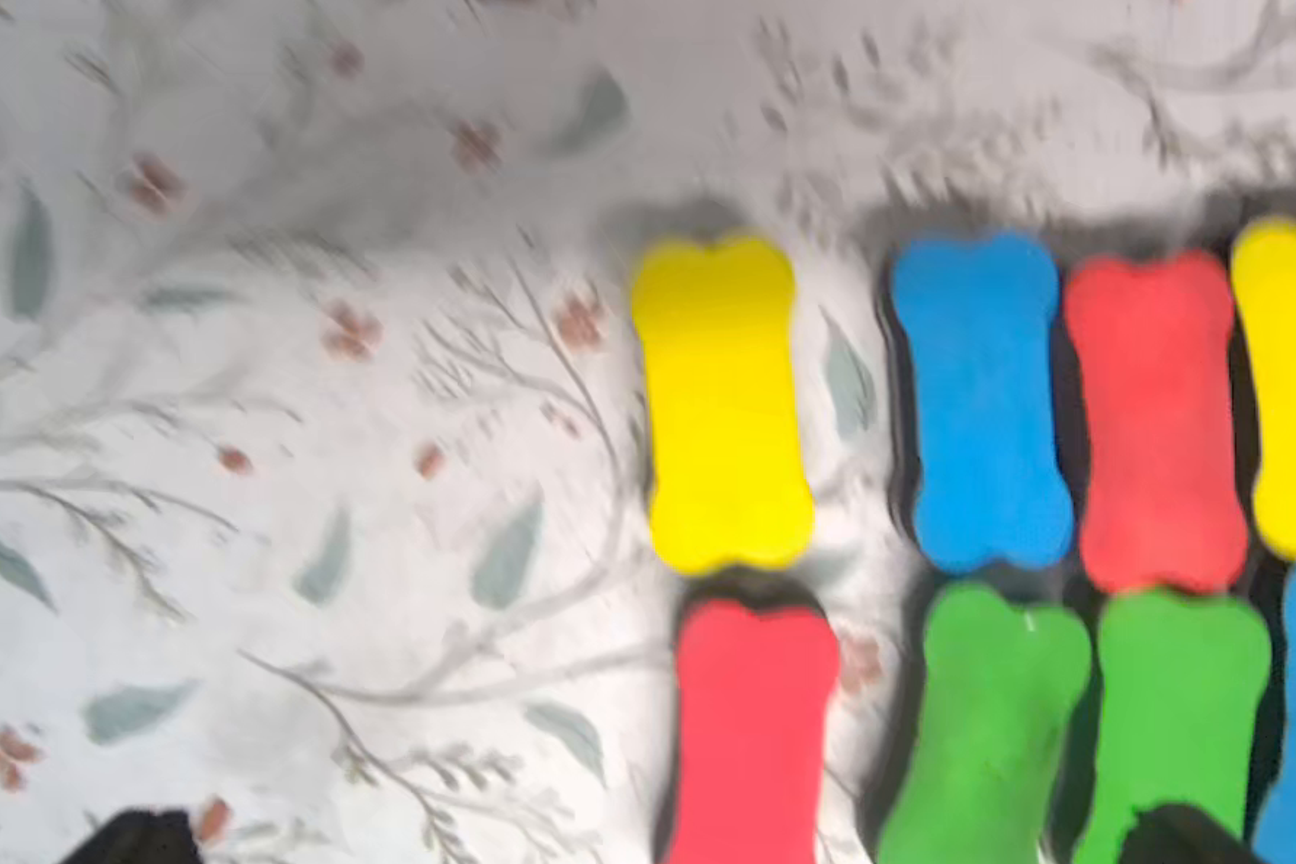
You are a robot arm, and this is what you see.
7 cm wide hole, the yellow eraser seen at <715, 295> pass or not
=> yes
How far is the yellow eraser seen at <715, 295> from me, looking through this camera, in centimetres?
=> roughly 22.6 cm
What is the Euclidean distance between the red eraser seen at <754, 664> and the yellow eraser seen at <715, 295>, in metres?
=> roughly 0.080 m
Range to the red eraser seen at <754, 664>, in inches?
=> roughly 8.9 in
